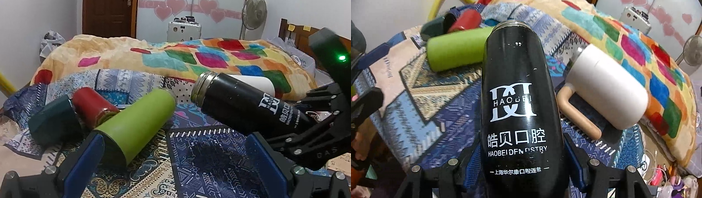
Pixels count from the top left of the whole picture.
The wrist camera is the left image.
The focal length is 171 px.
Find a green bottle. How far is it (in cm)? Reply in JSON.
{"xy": [136, 128], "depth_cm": 22.1}
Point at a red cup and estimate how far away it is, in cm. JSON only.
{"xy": [91, 106], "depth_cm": 25.3}
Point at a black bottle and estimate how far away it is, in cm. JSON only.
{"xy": [245, 104], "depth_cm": 18.9}
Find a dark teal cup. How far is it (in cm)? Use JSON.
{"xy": [54, 121], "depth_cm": 20.7}
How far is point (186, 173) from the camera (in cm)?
21.1
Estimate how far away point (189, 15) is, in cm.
207.7
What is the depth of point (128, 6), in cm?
241.5
